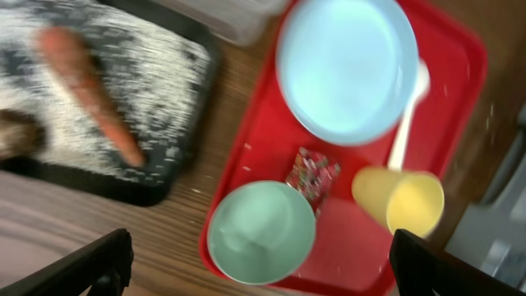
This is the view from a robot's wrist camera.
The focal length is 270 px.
[request] gripper close to the carrot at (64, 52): should it move right or left to line up?
A: right
B: left
[reply] B
[request] Seen from the camera, does the carrot have to move closer or farther to get over to the red tray at (346, 268)?
A: closer
B: farther
[reply] B
[request] Quick one: left or right to back the gripper off from the pale blue bowl at (348, 57)?
A: right
B: left
[reply] B
[request] Where is the red tray at (346, 268) relative to the carrot in the image, left or right?
A: left
B: right
[reply] B
[request] Does the carrot need to move down or up in the image so that it reaches the red tray at (346, 268)?
A: down
B: up
[reply] A
